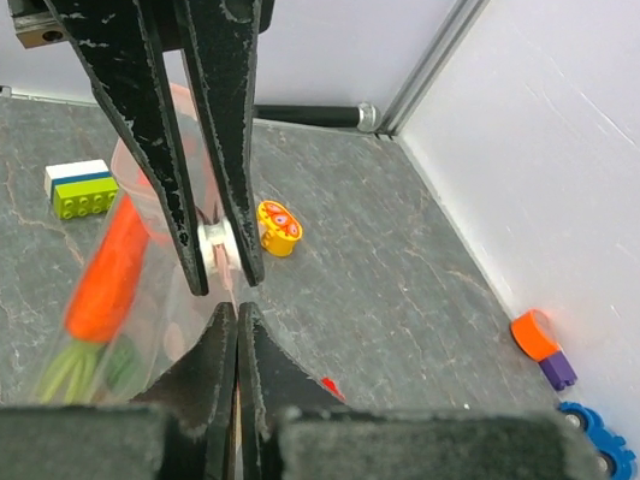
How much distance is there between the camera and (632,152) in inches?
25.62

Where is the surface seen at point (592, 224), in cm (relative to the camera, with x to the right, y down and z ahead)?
(32.6, -1.8, 68.5)

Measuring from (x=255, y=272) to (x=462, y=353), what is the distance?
1.798 feet

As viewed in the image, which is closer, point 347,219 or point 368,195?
point 347,219

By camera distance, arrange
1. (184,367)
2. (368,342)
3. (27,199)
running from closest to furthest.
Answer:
(184,367) < (27,199) < (368,342)

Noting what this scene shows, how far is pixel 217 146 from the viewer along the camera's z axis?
124 mm

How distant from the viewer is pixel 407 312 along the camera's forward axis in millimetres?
651

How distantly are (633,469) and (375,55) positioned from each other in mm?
653

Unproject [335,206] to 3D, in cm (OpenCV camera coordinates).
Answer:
(1.8, -4.6, 73.0)

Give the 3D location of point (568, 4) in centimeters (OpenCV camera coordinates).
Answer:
(31.0, -29.9, 71.7)

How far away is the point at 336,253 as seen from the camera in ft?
2.189

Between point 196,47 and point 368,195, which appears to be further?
point 368,195

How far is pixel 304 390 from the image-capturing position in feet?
0.275

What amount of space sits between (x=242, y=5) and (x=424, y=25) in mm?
812

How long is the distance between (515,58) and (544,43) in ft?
0.141

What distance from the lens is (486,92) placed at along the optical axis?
0.816m

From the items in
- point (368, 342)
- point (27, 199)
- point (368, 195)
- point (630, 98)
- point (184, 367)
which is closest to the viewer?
point (184, 367)

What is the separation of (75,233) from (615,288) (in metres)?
0.616

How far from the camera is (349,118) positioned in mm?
909

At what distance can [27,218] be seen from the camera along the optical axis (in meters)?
0.495

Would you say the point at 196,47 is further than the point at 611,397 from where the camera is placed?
No

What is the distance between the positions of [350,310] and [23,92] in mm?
506

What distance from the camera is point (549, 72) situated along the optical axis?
2.410ft
